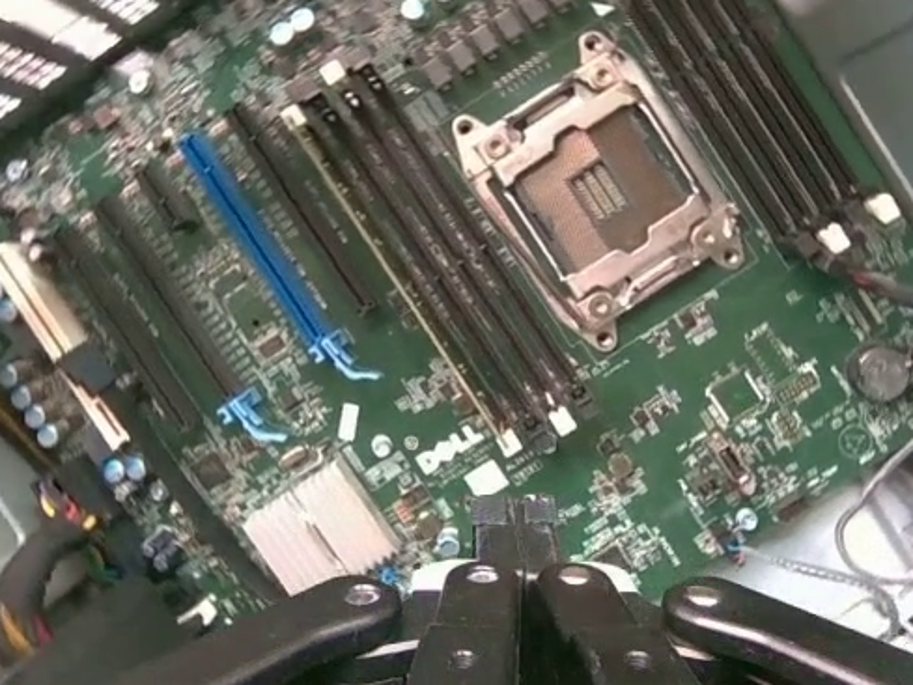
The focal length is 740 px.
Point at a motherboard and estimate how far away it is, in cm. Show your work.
Position in the image: (482, 204)
Endpoints: (109, 480), (810, 62)
Apparent size = sqrt((810 - 109)^2 + (480 - 62)^2) = 816 px
Actual size: about 30.5 cm
Depth = focal length * actual size / apparent size = 740 * 30.5 / 816 = 27.7 cm
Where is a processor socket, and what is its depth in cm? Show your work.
Position in the image: (590, 176)
Endpoints: (537, 98), (662, 288)
Apparent size = sqrt((662 - 537)^2 + (288 - 98)^2) = 227 px
Actual size: about 8.4 cm
Depth = focal length * actual size / apparent size = 740 * 8.4 / 227 = 27.4 cm
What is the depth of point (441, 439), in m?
0.281
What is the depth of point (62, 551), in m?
0.227
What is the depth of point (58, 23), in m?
0.238
